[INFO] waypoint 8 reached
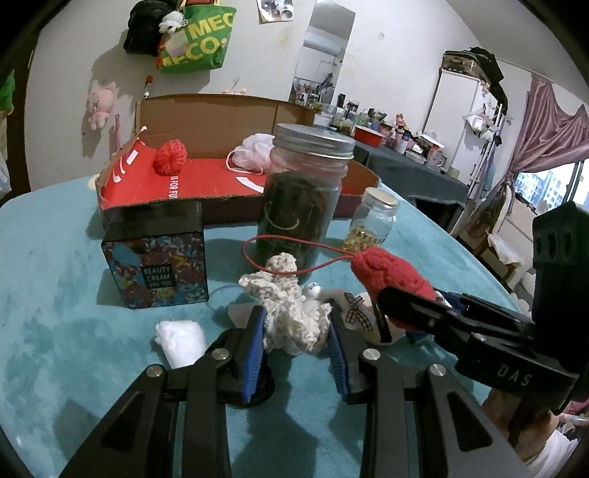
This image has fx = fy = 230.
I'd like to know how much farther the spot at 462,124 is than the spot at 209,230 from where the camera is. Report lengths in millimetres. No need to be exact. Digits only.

966

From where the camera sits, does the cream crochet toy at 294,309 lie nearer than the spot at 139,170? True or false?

True

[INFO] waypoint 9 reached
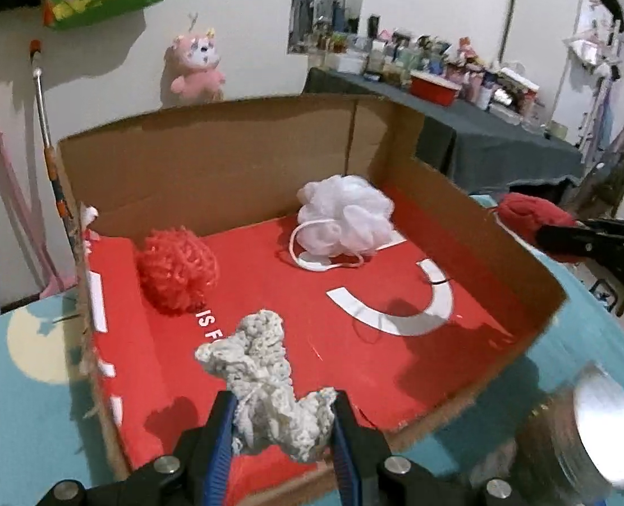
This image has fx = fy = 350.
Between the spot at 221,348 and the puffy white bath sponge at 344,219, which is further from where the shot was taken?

puffy white bath sponge at 344,219

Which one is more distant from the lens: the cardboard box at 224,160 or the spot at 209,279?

cardboard box at 224,160

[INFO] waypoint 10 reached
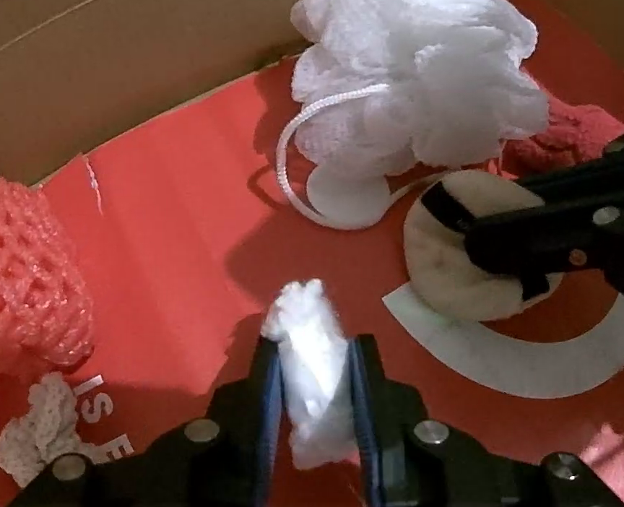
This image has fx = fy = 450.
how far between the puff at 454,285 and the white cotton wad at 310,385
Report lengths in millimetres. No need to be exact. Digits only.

58

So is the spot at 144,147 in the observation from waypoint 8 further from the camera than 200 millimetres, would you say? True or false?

True

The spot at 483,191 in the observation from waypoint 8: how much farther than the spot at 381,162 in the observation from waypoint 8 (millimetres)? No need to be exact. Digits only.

834

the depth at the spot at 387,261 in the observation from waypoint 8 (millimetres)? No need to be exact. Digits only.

141

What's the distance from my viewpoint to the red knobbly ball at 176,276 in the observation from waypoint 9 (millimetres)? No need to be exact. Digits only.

232

